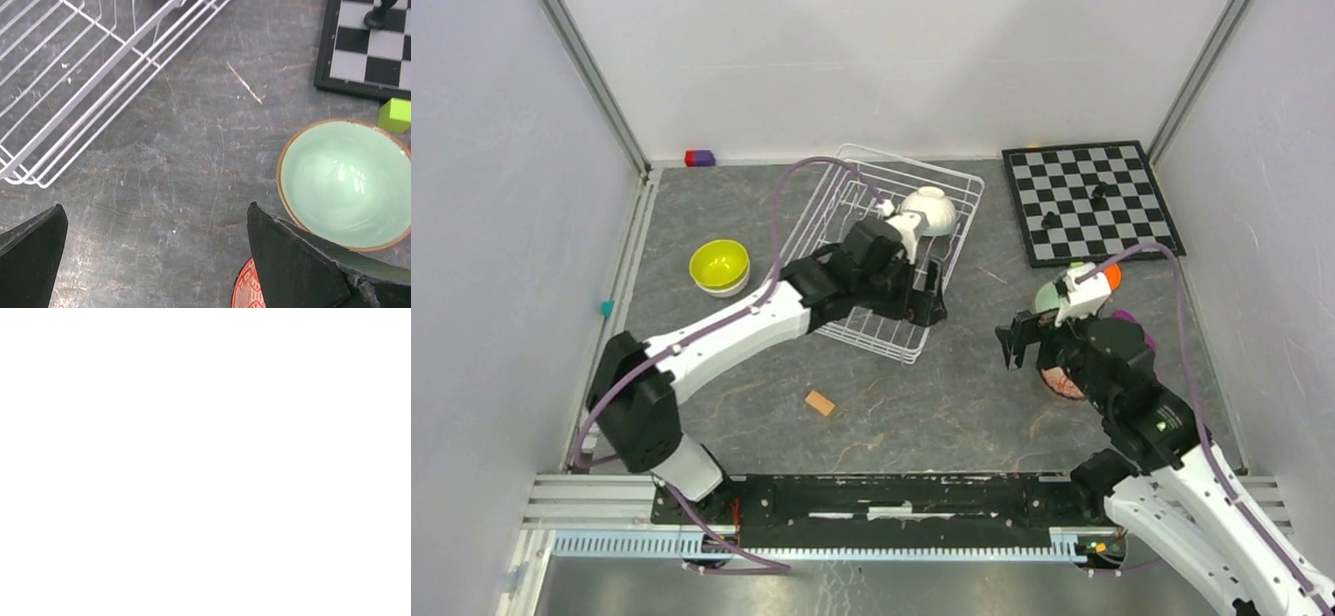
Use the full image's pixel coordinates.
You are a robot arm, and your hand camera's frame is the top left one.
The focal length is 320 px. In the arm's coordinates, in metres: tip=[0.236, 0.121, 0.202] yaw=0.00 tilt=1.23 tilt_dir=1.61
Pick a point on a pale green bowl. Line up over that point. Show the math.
Pale green bowl: pixel (350, 183)
Where the gripper would land: (177, 254)
Error right in the image ≈ 0.165 m
Error up in the image ≈ 0.060 m
Image right, in the arm's axes = (cos(yaw), sin(yaw)) = (cos(0.00), sin(0.00)) = (1.000, 0.000)
Image up, in the arm's axes = (-sin(yaw), cos(yaw)) = (0.000, 1.000)
Move = error right × image right + error up × image up = 0.165 × (1.000, 0.000) + 0.060 × (0.000, 1.000) = (0.165, 0.060) m
Target = tip + move = (0.236, 0.121) + (0.165, 0.060) = (0.401, 0.181) m
Length of the move = √(0.165² + 0.060²) = 0.176 m
Lined up before moving (within 0.02 m)? 0.176 ≥ 0.02, so no
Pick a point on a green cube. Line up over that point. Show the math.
Green cube: pixel (397, 115)
Where the gripper would land: (177, 254)
Error right in the image ≈ 0.230 m
Error up in the image ≈ 0.135 m
Image right, in the arm's axes = (cos(yaw), sin(yaw)) = (cos(0.00), sin(0.00)) = (1.000, 0.000)
Image up, in the arm's axes = (-sin(yaw), cos(yaw)) = (0.000, 1.000)
Move = error right × image right + error up × image up = 0.230 × (1.000, 0.000) + 0.135 × (0.000, 1.000) = (0.230, 0.135) m
Target = tip + move = (0.236, 0.121) + (0.230, 0.135) = (0.466, 0.256) m
Length of the move = √(0.230² + 0.135²) = 0.267 m
Lined up before moving (within 0.02 m)? 0.267 ≥ 0.02, so no
